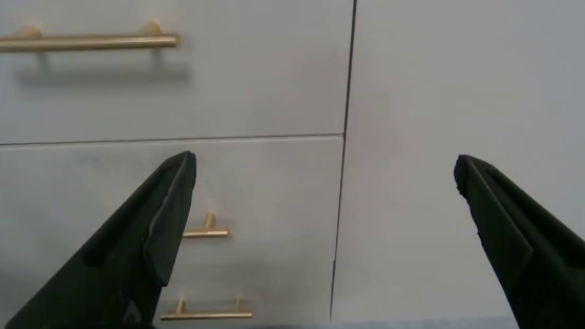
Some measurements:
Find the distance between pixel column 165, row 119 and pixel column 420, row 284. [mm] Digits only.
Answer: 462
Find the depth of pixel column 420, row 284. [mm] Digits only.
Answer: 542
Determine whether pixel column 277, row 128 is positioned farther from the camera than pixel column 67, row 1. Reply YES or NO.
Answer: YES.
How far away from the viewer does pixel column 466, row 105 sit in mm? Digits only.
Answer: 302
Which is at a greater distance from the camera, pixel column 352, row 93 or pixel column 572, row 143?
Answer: pixel column 572, row 143
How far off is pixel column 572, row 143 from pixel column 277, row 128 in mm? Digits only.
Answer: 302
